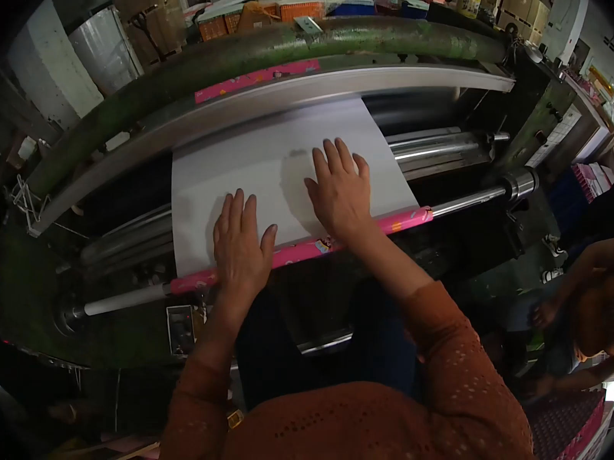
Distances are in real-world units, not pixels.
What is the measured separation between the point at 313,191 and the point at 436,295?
235mm

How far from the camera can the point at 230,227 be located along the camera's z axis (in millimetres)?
328

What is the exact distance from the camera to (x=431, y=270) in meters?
0.825

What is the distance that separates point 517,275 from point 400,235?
101.4 centimetres

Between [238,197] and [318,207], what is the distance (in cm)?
12.3

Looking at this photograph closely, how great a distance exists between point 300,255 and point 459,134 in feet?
1.575

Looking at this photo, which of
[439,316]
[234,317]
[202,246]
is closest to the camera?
[439,316]

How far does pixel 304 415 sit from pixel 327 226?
0.841ft

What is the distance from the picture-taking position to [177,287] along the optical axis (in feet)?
1.177

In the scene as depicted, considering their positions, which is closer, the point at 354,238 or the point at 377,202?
the point at 354,238

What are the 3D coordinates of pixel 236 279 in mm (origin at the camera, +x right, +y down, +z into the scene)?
(-99, 69, 313)

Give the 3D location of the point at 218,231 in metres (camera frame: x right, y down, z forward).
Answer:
(-0.135, 0.001, 0.341)

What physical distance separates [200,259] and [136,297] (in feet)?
0.499

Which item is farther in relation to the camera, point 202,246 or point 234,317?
point 202,246

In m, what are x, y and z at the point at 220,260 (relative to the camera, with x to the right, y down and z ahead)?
(-0.126, 0.044, 0.324)

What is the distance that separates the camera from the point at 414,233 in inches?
30.90

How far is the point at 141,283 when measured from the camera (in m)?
0.715

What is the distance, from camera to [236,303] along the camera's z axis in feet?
1.006

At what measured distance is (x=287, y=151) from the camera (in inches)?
17.63

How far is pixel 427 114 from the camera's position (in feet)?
1.680

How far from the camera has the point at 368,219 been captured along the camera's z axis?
326mm

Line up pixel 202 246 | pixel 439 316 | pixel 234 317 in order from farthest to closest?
pixel 202 246
pixel 234 317
pixel 439 316

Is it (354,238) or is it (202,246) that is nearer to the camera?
(354,238)
